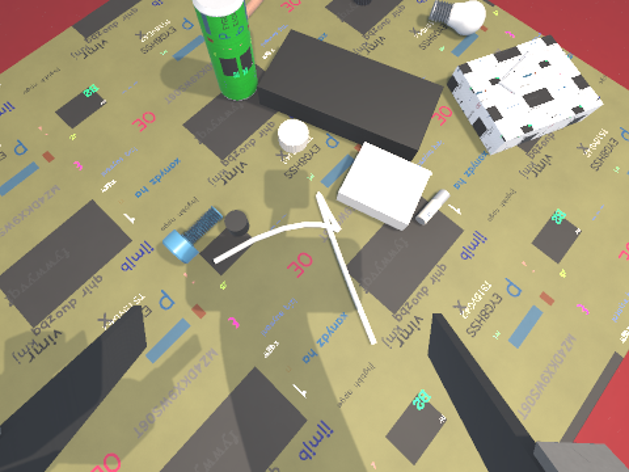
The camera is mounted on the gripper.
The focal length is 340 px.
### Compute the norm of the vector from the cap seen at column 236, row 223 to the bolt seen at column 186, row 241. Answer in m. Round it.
0.06

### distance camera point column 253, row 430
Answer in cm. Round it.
35

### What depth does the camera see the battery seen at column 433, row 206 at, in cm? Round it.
41

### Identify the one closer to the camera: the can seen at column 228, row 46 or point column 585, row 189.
can seen at column 228, row 46

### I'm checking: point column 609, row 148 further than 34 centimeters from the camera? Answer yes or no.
yes

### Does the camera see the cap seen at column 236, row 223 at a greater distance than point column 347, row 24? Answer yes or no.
no

